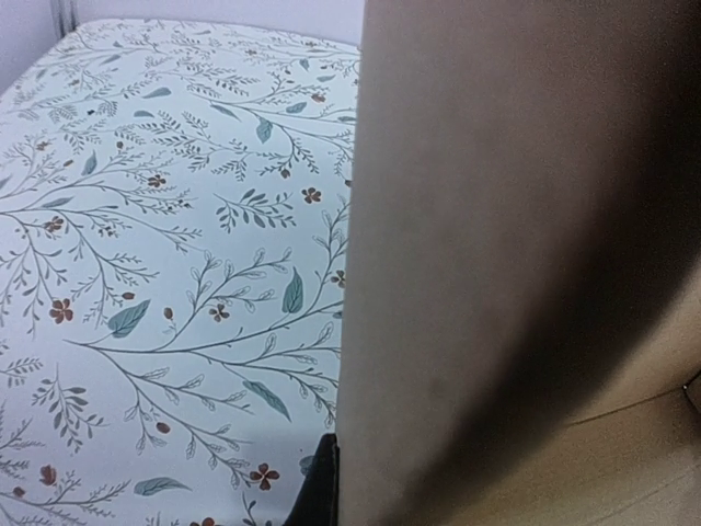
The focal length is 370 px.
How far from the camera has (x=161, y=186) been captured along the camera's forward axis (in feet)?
0.88

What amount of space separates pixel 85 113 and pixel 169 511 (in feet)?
1.16

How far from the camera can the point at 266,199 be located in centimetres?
28.5

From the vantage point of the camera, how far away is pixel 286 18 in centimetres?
45.8

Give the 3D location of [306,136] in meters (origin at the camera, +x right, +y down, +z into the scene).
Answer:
(-0.039, -0.115, 0.341)

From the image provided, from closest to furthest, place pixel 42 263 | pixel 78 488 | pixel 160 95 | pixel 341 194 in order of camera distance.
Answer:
pixel 78 488
pixel 42 263
pixel 341 194
pixel 160 95

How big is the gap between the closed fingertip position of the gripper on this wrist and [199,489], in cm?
12.8

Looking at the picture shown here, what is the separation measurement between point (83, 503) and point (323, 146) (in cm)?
33.4

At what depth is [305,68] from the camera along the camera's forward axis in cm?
41.7

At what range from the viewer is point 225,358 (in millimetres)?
210

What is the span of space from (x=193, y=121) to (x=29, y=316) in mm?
225

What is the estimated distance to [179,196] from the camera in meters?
0.27

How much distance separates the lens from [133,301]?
212 mm

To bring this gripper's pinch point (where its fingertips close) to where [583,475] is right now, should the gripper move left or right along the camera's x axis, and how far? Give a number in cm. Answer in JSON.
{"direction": "right", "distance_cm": 9.9}

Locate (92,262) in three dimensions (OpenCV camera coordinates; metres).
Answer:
(-0.176, 0.003, 0.217)

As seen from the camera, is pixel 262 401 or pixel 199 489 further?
pixel 262 401

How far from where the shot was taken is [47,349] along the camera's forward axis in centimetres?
17.6

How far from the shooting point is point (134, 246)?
0.765 feet

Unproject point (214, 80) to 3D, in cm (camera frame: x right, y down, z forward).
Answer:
(-14.7, -19.5, 36.3)

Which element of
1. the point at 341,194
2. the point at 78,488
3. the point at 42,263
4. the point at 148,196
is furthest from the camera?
the point at 341,194

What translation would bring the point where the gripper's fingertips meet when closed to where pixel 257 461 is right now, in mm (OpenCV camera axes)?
(-49, 60, 88)

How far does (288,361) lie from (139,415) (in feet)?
0.32

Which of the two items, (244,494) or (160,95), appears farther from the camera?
(160,95)

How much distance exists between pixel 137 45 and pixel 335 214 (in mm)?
368

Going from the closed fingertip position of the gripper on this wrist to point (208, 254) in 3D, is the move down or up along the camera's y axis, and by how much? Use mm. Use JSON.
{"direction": "up", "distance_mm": 54}

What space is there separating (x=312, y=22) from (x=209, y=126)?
0.27 m
